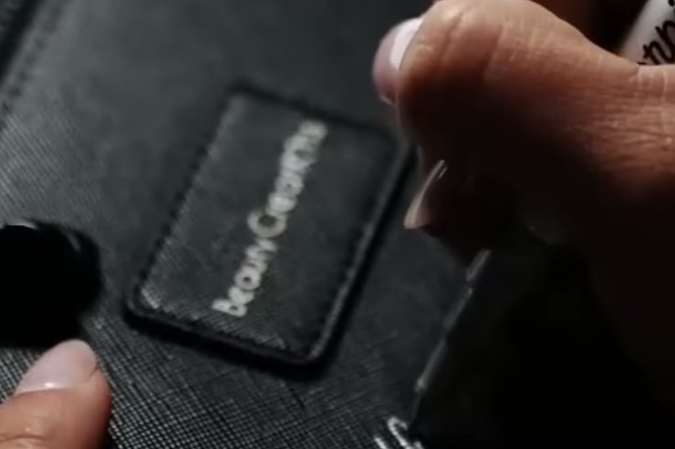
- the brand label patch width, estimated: 3.4 centimeters.
